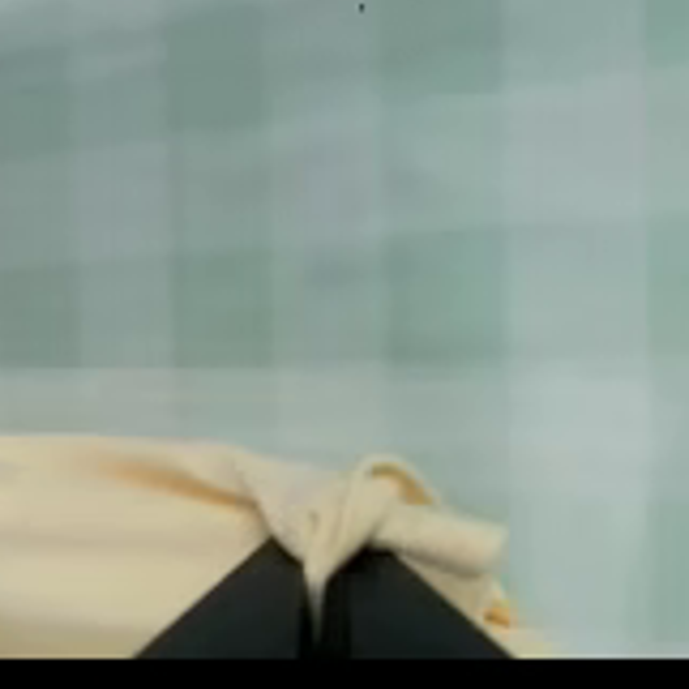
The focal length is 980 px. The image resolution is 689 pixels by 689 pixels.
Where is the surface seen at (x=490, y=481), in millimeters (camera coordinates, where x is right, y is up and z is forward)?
(46, -44, 314)

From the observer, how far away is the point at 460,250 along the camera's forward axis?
12.25 inches

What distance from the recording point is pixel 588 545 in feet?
0.99

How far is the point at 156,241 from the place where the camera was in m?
0.35

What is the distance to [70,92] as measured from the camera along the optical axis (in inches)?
14.31

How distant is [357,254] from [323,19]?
80mm

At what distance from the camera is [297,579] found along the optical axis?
16.0 cm

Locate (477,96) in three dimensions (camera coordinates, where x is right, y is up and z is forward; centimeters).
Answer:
(4.1, 7.7, 30.7)

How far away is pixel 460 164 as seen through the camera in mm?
310

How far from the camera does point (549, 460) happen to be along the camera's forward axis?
30.5 cm

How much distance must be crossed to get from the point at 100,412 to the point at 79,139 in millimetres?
103

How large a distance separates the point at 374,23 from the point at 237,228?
82mm

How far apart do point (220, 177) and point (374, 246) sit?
6.2cm

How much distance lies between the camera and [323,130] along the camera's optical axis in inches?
12.85

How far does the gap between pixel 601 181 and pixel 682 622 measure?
132 millimetres

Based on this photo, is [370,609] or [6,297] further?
[6,297]

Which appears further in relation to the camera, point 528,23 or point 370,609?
point 528,23

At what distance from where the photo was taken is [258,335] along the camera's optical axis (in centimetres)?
33.9

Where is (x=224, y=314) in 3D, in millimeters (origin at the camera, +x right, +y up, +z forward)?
(-42, 11, 344)

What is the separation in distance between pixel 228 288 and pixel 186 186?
1.59 inches
